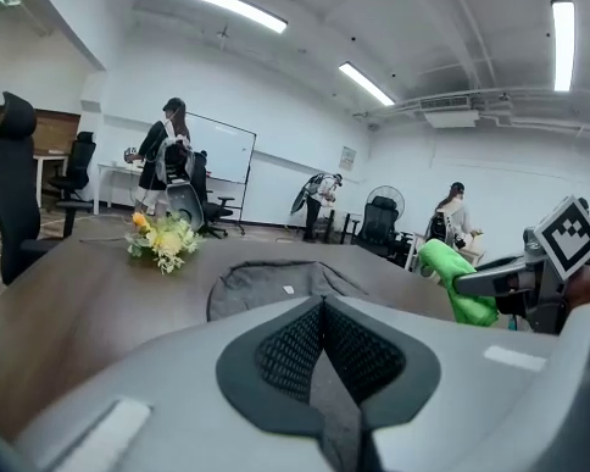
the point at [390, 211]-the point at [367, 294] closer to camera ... the point at [367, 294]
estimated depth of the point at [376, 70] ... 2.14 m
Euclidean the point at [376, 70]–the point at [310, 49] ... 1.17 m
